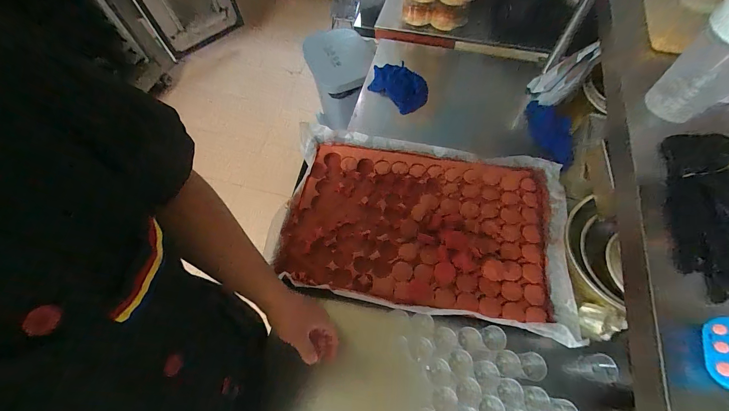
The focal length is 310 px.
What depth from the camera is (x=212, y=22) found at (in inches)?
77.30

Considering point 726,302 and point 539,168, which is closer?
point 726,302

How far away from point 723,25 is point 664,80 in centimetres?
8.1

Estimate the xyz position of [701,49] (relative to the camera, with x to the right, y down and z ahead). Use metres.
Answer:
(0.425, -0.197, 0.391)

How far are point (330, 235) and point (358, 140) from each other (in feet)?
0.848

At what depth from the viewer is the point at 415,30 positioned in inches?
39.95

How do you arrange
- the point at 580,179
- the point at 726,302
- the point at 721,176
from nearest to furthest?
the point at 726,302 < the point at 721,176 < the point at 580,179

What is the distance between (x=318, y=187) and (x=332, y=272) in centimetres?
21.6

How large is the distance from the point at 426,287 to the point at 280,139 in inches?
63.02

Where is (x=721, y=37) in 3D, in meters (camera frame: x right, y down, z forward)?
(0.419, -0.197, 0.363)

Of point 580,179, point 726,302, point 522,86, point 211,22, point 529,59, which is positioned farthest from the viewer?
point 211,22

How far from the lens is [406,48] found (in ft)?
3.463

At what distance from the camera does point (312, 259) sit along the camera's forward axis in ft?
2.255

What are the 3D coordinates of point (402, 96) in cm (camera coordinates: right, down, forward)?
(10.8, -31.5, 89.2)

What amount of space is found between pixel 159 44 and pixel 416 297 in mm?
1954

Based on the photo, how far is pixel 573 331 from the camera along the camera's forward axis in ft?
1.885

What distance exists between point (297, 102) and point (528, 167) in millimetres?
1582

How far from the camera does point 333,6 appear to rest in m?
2.042

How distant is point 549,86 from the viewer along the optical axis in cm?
87.3

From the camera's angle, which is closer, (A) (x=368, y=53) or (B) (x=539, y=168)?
(B) (x=539, y=168)

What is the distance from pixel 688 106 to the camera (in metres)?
0.434

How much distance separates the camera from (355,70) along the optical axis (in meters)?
1.414
